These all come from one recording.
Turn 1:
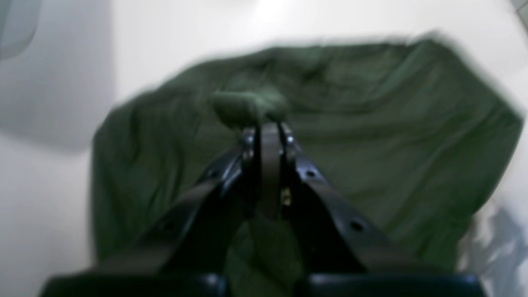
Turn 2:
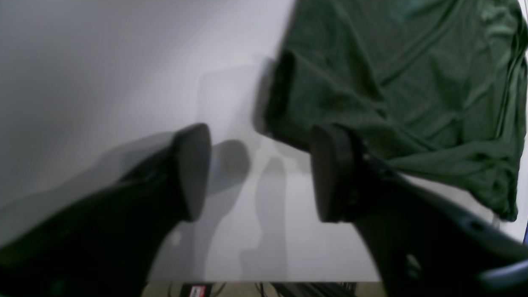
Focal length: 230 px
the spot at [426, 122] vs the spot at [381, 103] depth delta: 4.1 centimetres
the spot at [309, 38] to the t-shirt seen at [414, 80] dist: 14.1 centimetres
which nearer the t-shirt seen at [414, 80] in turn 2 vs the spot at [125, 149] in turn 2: the spot at [125, 149] in turn 2
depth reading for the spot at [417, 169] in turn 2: 23.6 centimetres
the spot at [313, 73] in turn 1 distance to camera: 34.4 centimetres
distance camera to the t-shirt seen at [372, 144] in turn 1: 33.5 centimetres
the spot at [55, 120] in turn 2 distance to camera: 10.3 centimetres
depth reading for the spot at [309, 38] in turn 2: 16.6 centimetres
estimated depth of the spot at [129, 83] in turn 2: 11.6 centimetres
